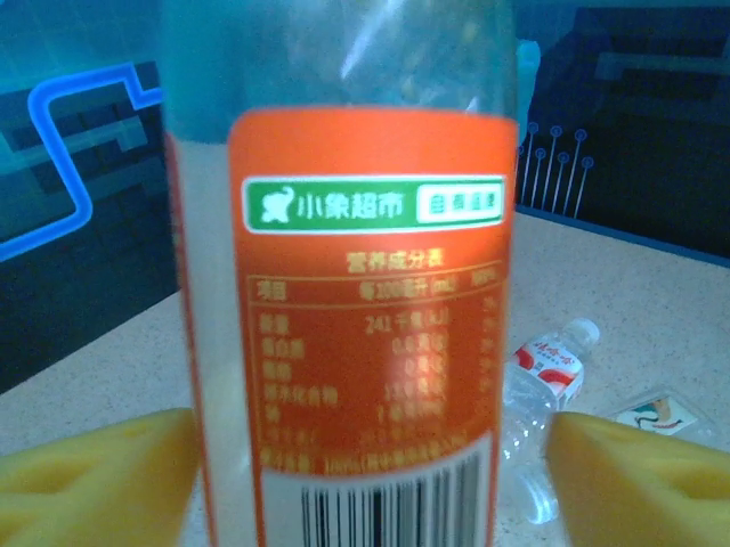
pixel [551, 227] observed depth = 69.5 centimetres.
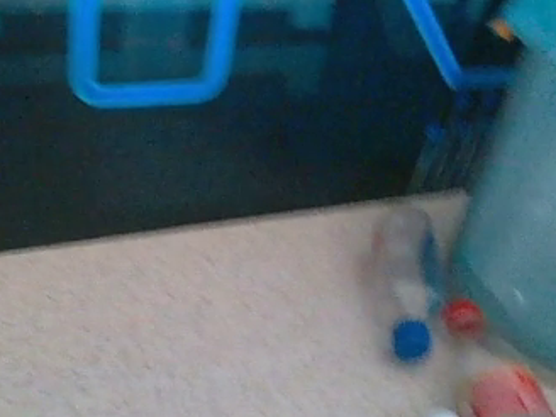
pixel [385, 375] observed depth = 55.2 centimetres.
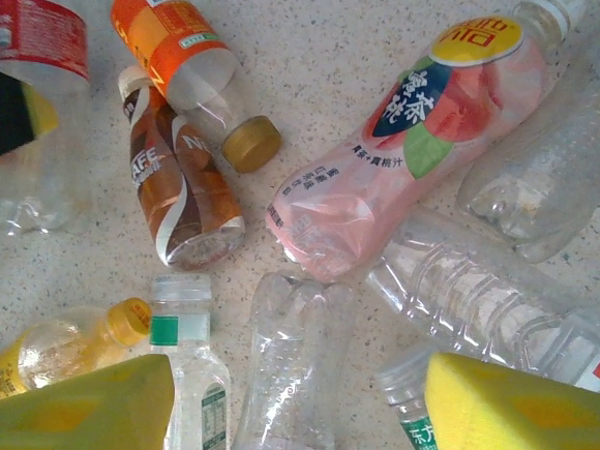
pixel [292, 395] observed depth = 22.7 centimetres.
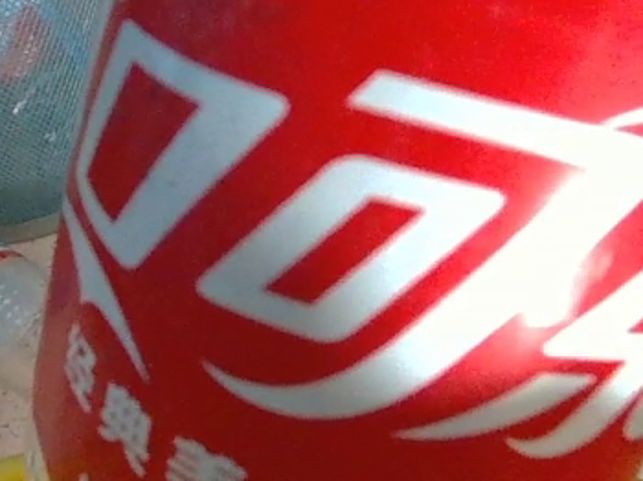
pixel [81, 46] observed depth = 36.5 centimetres.
